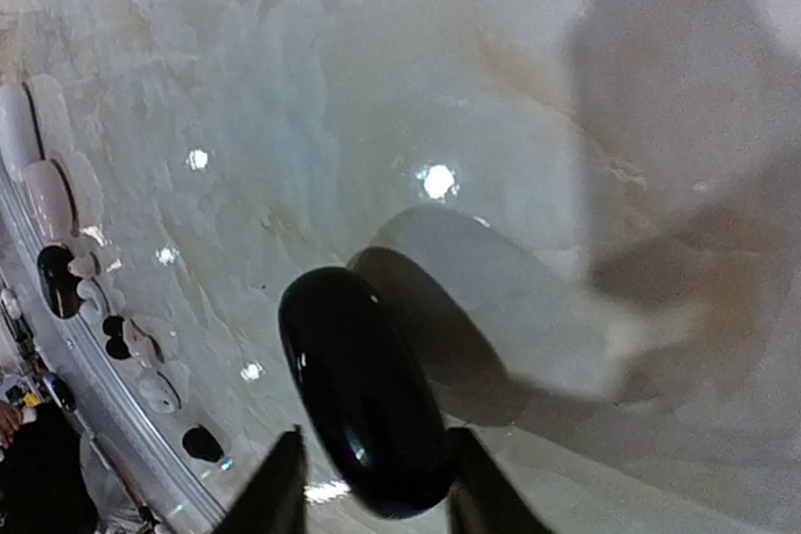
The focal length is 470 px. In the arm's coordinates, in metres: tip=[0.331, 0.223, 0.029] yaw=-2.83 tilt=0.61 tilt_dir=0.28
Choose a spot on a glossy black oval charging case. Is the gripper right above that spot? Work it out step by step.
Glossy black oval charging case: pixel (366, 389)
Where the gripper would land: (376, 451)
Gap right in the picture: about -0.001 m
Gap up in the picture: about 0.021 m
Picture right, in the arm's axes = (cos(yaw), sin(yaw)) = (cos(-2.83), sin(-2.83)) = (-0.952, -0.307)
Picture up, in the arm's axes = (-sin(yaw), cos(yaw)) = (0.307, -0.952)
Move = gap right * picture right + gap up * picture up = -0.001 * (-0.952, -0.307) + 0.021 * (0.307, -0.952) = (0.007, -0.020) m
New position = tip + move = (0.331, 0.223) + (0.007, -0.020) = (0.338, 0.203) m
Length of the move = sqrt(0.007^2 + (-0.020)^2) = 0.021 m
Lined up (within 0.02 m)? 0.021 >= 0.02, so no
